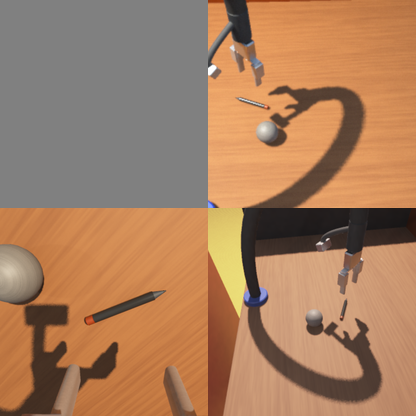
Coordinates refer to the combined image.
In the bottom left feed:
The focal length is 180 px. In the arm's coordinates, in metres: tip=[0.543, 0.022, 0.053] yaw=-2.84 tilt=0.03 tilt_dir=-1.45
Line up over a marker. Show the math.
Marker: pixel (123, 307)
Spot straight below the gripper: (119, 313)
Gap right in the picture ≈ 0.004 m
Gap up in the picture ≈ 0.012 m
Picture right, in the arm's axes = (cos(yaw), sin(yaw)) = (cos(-2.84), sin(-2.84)) = (-0.955, -0.297)
Picture up, in the arm's axes = (-sin(yaw), cos(yaw)) = (0.297, -0.955)
Move = gap right × picture right + gap up × picture up = 0.004 × (-0.955, -0.297) + 0.012 × (0.297, -0.955) = (0.000, -0.013) m
Target = tip + move = (0.543, 0.022) + (0.000, -0.013) = (0.543, 0.009) m
Distance to move = √(0.000² + (-0.013)²) = 0.013 m
Lined up to begin with (within 0.02 m)? 0.013 < 0.02, so yes
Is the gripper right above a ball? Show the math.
Ball: pixel (9, 273)
Spot straight below the gripper: (119, 313)
Gap right in the picture ≈ -0.097 m
Gap up in the picture ≈ 0.056 m
Picture right, in the arm's axes = (cos(yaw), sin(yaw)) = (cos(-2.84), sin(-2.84)) = (-0.955, -0.297)
Picture up, in the arm's axes = (-sin(yaw), cos(yaw)) = (0.297, -0.955)
Move = gap right × picture right + gap up × picture up = -0.097 × (-0.955, -0.297) + 0.056 × (0.297, -0.955) = (0.109, -0.025) m
Target = tip + move = (0.543, 0.022) + (0.109, -0.025) = (0.652, -0.003) m
Distance to move = √(0.109² + (-0.025)²) = 0.112 m
Lined up (within 0.02 m)? 0.112 ≥ 0.02, so no
